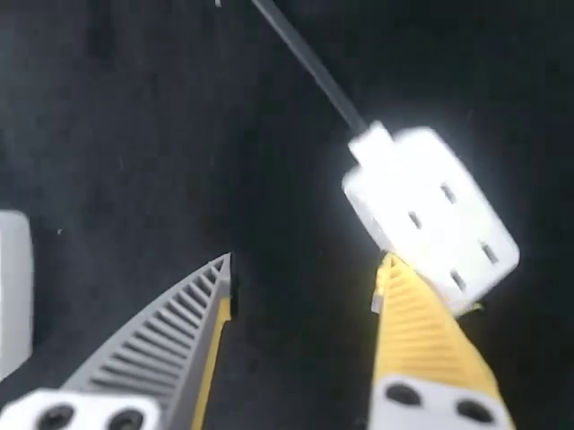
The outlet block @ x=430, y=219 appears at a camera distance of 12.5 centimeters.
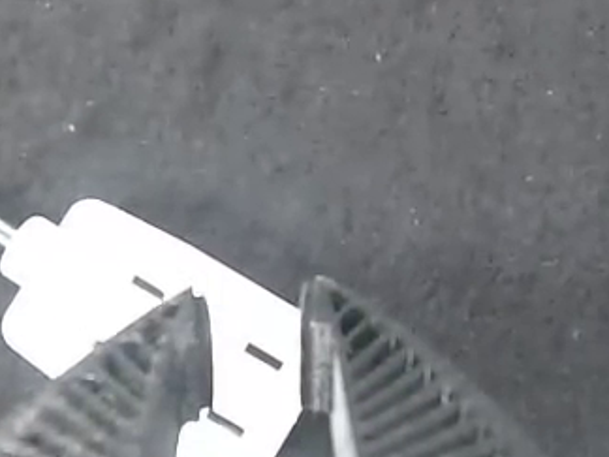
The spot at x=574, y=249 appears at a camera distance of 15.2 centimeters.
